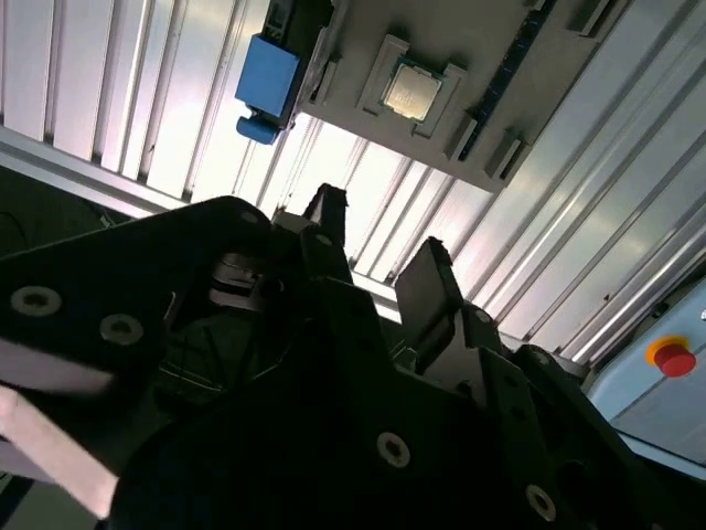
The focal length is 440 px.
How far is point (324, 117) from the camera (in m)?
0.34
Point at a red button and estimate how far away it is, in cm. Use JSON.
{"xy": [675, 359], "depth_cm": 38.0}
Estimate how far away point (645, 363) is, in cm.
40.7
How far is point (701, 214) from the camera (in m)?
0.37
